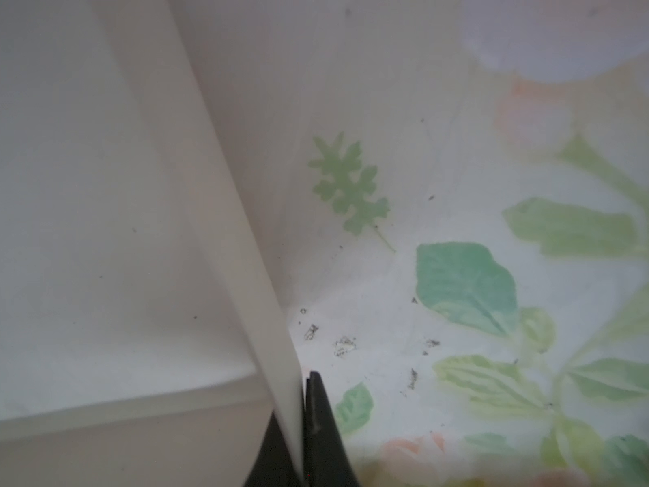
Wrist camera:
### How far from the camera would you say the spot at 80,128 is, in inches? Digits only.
2.7

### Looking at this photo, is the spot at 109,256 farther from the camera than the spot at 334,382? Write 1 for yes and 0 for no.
0

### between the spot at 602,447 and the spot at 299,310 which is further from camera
spot at 602,447

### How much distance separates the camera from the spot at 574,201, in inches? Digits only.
3.9

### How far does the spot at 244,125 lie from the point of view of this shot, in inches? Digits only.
3.5

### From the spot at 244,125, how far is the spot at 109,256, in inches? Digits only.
2.3

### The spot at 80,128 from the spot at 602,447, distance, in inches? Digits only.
9.7

